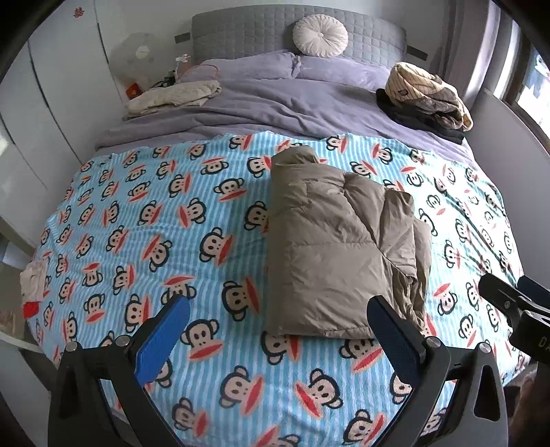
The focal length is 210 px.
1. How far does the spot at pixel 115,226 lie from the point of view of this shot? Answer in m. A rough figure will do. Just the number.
0.45
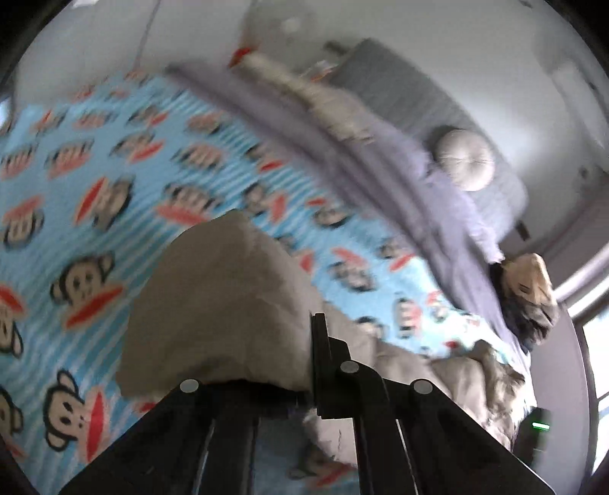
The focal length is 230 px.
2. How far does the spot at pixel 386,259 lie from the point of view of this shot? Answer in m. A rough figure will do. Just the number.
0.37
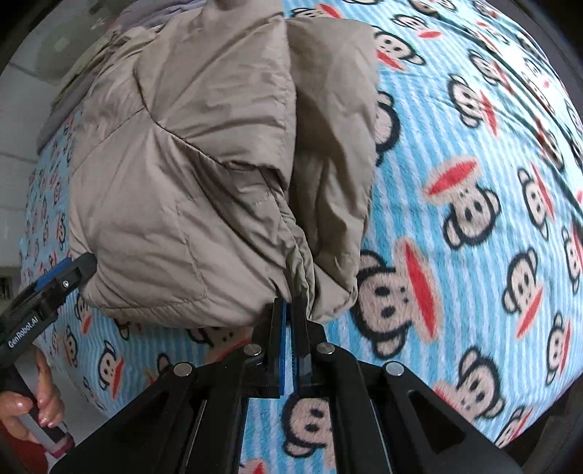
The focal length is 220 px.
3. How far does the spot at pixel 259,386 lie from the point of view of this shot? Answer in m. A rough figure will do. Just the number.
0.06
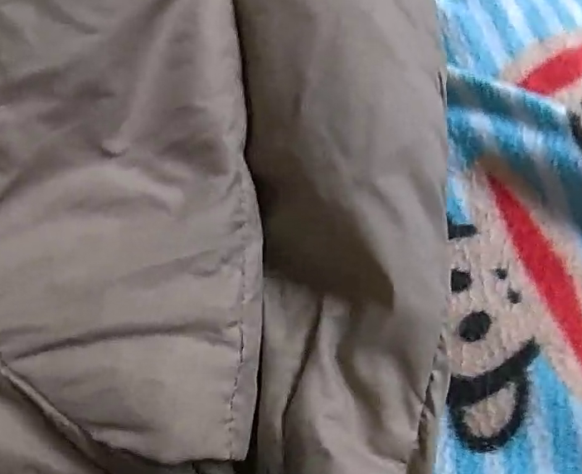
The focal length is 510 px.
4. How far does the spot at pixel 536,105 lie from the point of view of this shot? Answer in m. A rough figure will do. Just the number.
0.16
